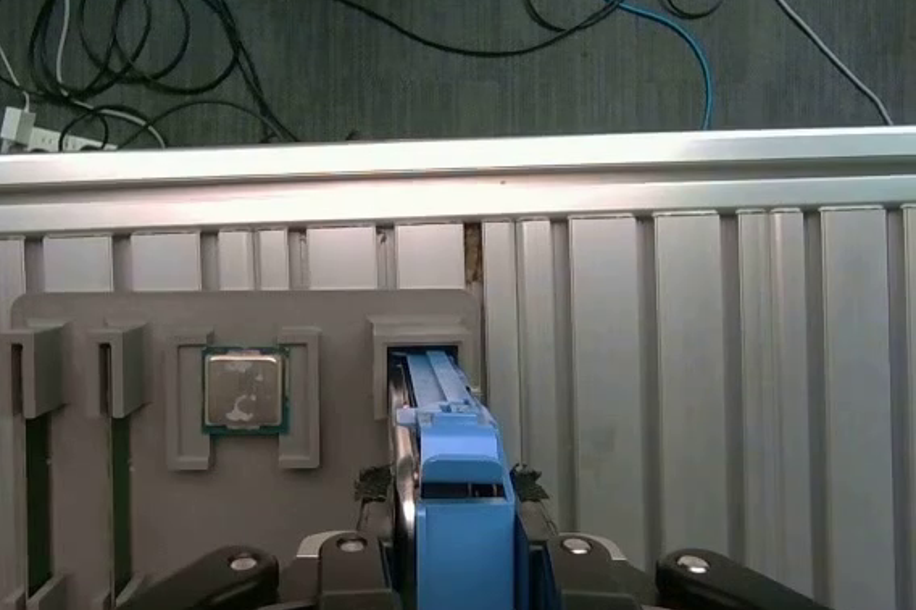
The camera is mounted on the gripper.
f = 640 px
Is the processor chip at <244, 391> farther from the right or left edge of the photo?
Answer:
Right.
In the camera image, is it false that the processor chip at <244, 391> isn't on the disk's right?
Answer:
No.
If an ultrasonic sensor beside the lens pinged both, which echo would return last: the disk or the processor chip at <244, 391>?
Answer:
The processor chip.
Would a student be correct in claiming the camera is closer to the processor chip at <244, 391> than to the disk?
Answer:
No.
